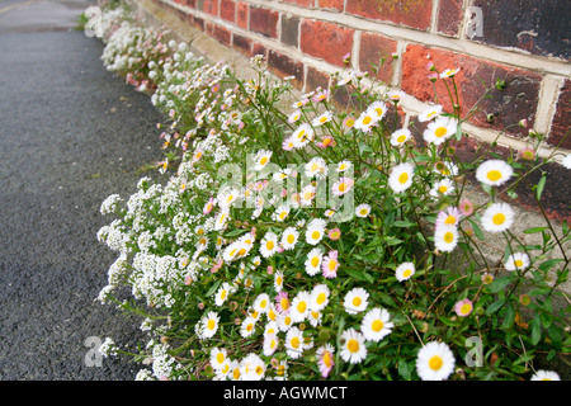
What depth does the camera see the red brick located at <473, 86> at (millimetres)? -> 963 millimetres.
